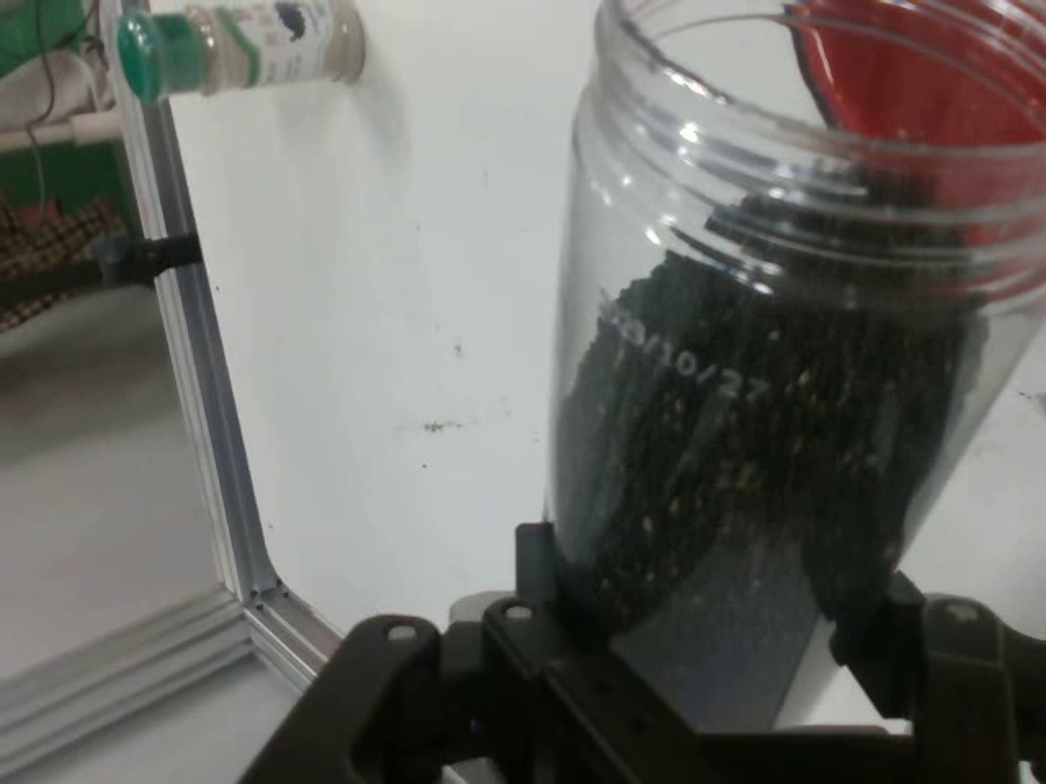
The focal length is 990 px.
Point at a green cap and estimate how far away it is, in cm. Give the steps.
Position in the image: (164, 56)
Edges: (122, 62), (202, 42)
Span in pixels = √((202 − 122)² + (62 − 42)²) = 82 px
Actual span ≈ 3.4 cm
Depth = focal length × actual span ÷ span in pixels = 990 × 3.4 ÷ 82 = 41.0 cm
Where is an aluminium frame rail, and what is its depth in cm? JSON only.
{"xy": [198, 409], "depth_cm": 95.6}
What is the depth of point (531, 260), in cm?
41.9
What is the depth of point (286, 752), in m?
0.10
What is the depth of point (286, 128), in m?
0.55
